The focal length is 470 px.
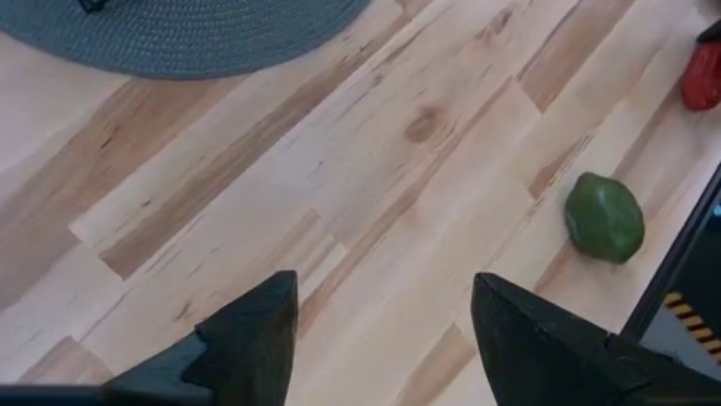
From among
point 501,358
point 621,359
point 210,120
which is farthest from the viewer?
point 210,120

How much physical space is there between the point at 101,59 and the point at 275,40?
0.109 metres

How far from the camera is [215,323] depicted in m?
0.076

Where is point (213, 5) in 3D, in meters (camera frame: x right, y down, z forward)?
(-0.097, -0.130, 0.310)

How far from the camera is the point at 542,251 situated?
1.262 feet

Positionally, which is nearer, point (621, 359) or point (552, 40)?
point (621, 359)

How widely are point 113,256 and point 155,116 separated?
0.289 ft

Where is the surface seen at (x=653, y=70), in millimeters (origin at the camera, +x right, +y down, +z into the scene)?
(285, -128, 465)

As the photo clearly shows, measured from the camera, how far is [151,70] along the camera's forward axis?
11.43 inches

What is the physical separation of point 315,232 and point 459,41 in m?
0.196

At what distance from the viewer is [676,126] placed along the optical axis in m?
0.466

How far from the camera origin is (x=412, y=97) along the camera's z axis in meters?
0.359

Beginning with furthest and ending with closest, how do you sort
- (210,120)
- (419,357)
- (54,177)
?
(419,357)
(210,120)
(54,177)

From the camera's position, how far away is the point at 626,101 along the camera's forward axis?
446mm

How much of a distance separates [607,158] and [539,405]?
404 mm

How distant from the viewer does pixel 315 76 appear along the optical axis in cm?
33.2

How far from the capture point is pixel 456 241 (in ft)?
1.169

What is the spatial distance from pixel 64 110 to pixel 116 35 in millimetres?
55

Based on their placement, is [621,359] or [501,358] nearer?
[621,359]

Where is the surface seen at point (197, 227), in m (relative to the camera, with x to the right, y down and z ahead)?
(-0.101, 0.015, 0.289)

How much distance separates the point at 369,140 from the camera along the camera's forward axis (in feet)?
1.118

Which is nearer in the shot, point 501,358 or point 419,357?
point 501,358

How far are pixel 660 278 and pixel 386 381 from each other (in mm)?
282
